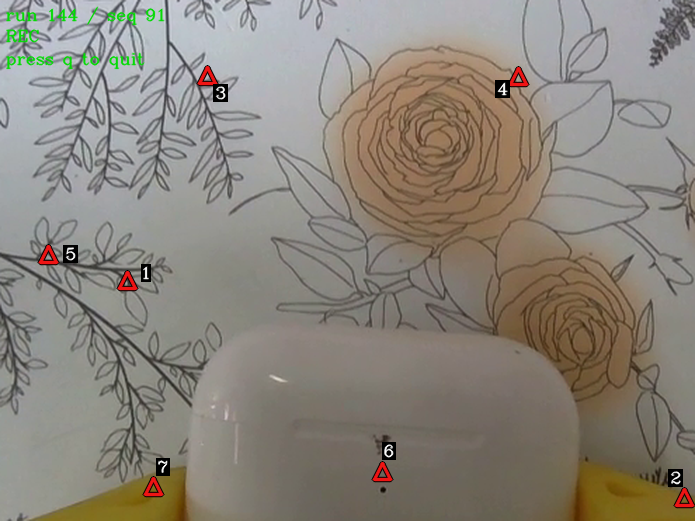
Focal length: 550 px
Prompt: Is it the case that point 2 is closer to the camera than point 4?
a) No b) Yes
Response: b

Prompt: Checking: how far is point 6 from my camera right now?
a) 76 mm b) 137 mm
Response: a

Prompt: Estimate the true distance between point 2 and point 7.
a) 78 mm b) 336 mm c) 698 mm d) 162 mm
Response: a

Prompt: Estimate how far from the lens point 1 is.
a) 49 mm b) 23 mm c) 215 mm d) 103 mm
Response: d

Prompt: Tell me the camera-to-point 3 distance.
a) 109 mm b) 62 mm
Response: a

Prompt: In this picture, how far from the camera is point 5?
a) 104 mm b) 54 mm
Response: a

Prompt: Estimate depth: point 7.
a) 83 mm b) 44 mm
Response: a

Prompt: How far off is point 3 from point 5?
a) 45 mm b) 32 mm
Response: a

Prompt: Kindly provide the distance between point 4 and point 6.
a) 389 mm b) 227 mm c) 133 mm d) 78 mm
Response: d

